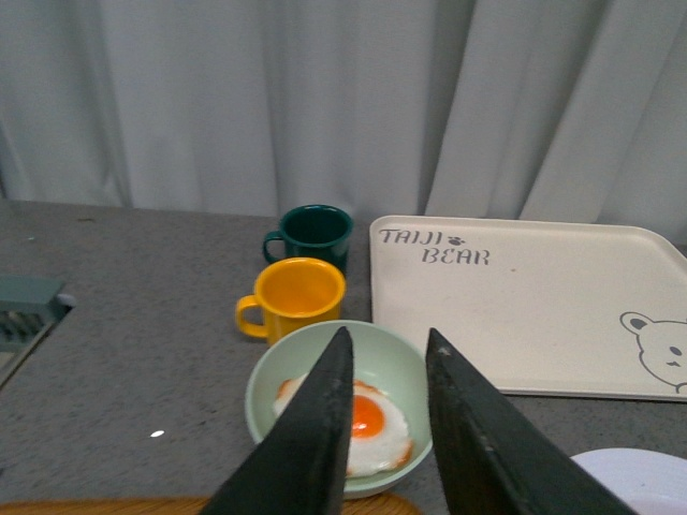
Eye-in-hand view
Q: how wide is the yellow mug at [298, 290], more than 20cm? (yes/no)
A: no
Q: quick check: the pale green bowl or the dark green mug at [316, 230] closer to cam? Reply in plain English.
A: It's the pale green bowl.
